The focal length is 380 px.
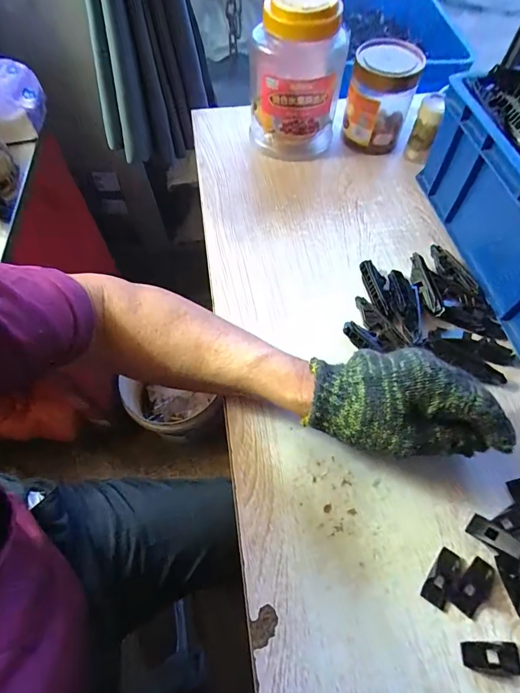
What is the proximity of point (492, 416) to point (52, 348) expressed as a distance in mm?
314

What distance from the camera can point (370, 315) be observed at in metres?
0.401

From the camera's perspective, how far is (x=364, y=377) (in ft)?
0.935

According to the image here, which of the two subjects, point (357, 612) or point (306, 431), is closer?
point (357, 612)

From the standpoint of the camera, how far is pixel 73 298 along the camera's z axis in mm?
292

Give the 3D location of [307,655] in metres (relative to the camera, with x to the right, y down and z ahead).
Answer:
(0.034, 0.224, 0.276)

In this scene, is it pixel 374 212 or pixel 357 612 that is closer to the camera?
pixel 357 612

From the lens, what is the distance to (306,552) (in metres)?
0.307

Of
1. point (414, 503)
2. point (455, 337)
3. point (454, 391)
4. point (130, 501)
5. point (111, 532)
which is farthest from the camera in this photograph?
point (130, 501)

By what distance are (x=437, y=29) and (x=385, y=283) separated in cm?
113.6

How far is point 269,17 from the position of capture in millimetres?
423

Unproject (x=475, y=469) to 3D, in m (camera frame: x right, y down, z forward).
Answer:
(0.191, 0.109, 0.336)

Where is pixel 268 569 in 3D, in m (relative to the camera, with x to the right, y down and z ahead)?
(0.006, 0.177, 0.300)

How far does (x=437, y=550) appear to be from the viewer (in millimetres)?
306

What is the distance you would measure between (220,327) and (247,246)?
0.528 ft

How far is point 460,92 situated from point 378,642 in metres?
0.511

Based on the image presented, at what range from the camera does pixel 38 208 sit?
3.463ft

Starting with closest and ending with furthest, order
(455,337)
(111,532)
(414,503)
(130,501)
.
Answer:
(414,503) < (455,337) < (111,532) < (130,501)

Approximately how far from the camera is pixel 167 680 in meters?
0.651

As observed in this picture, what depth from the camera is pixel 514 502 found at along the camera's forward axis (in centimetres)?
32.4

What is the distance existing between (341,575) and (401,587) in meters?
0.046

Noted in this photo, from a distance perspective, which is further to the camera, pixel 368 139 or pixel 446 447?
pixel 368 139

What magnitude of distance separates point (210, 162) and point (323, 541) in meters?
0.482
